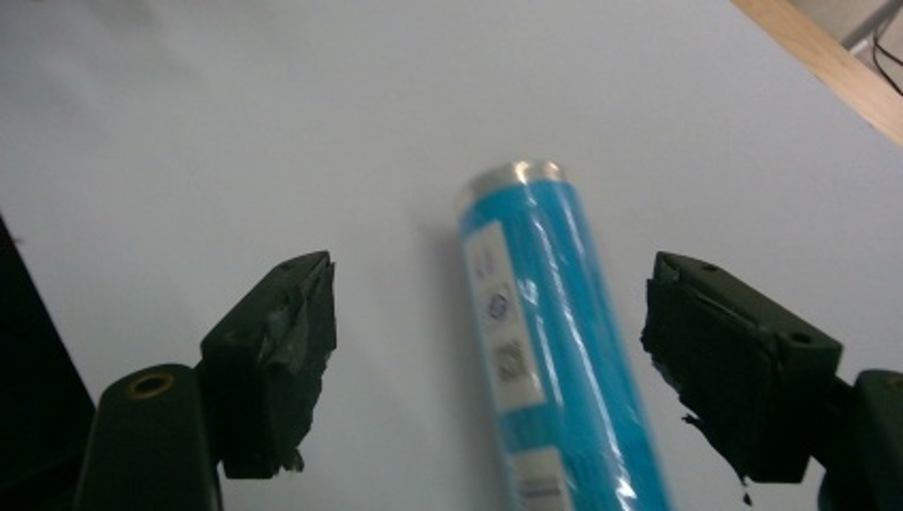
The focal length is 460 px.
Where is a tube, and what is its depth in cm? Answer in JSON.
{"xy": [537, 341], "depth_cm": 17.9}
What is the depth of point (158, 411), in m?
0.06
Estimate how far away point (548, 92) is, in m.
0.31
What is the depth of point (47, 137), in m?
0.23
